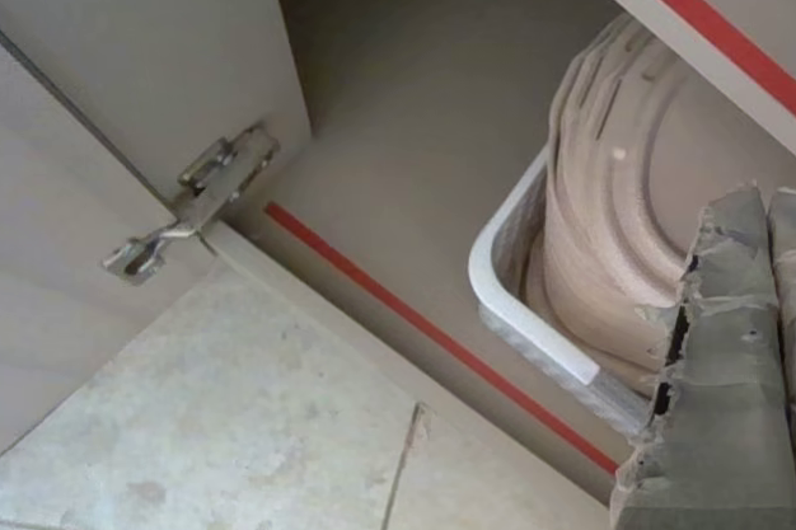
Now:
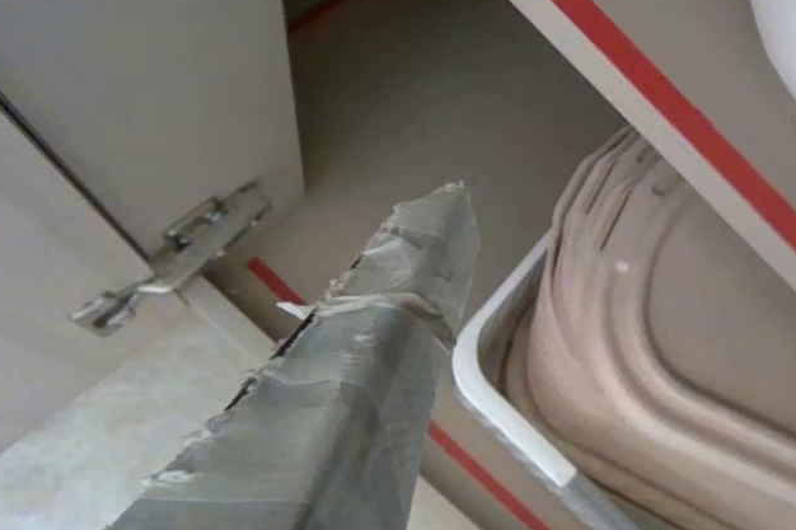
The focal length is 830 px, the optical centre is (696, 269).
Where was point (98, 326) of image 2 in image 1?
[129, 273]
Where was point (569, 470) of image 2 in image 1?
[591, 368]
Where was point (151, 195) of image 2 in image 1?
[161, 136]
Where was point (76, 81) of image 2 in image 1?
[69, 15]
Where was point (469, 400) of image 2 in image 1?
[489, 309]
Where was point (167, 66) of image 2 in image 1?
out of view
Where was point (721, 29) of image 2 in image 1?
out of view
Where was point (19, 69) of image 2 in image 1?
[11, 1]
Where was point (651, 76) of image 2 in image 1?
out of view
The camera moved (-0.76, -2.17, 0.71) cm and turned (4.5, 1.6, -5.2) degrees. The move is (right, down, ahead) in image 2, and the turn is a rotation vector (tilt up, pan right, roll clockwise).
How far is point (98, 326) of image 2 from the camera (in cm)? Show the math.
Match in image 1: (129, 273)
Lens distortion: small
With the camera's turn undone = (129, 273) rotated by (-4.5, -1.6, 5.2) degrees = (93, 285)
Parallax in y = 285 - 326 = -41 px
Pixels from centre = 285 - 269 = 16 px
Depth = (focal length · move down - pixels from centre · move ahead) / parallax = (830 · (-2.17) - 16 · 0.71) / (-41) = (-1801.1 - 11.36) / (-41) = -1812.46 / (-41) = 44.2 cm
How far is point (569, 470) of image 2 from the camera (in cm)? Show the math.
Match in image 1: (591, 368)
Lens distortion: small
With the camera's turn undone = (591, 368) rotated by (-4.5, -1.6, 5.2) degrees = (554, 424)
Parallax in y = 424 - 470 = -46 px
Pixels from centre = 424 - 269 = 155 px
Depth = (focal length · move down - pixels from centre · move ahead) / parallax = (830 · (-2.17) - 155 · 0.71) / (-46) = (-1801.1 - 110.05) / (-46) = -1911.15 / (-46) = 41.5 cm
